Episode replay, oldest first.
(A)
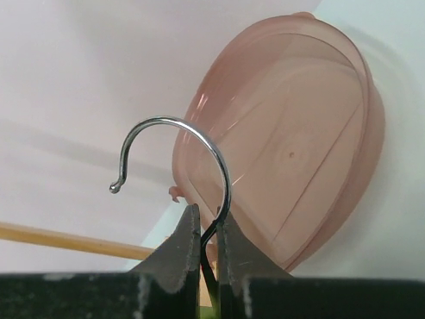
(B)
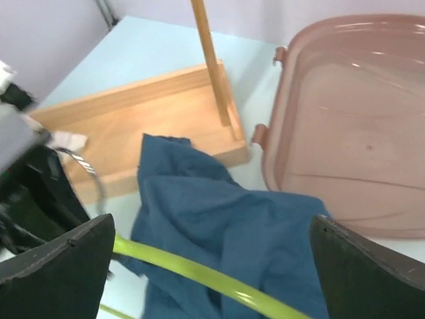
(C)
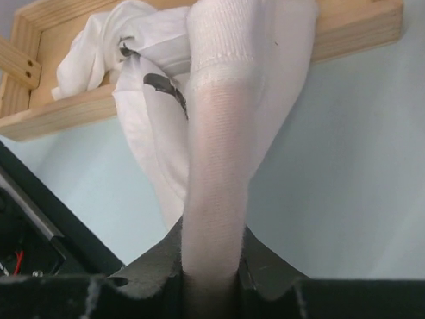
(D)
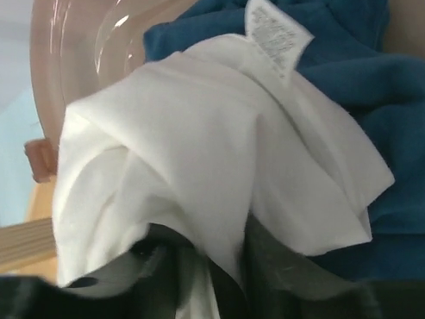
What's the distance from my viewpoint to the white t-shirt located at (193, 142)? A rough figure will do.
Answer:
11 centimetres
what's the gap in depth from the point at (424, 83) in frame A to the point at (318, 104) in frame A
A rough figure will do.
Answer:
13 centimetres
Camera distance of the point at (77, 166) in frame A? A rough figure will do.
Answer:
73 centimetres
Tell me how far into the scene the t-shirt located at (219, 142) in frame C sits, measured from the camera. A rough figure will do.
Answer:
8 centimetres
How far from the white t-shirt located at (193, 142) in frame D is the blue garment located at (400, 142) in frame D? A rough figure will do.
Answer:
8 centimetres
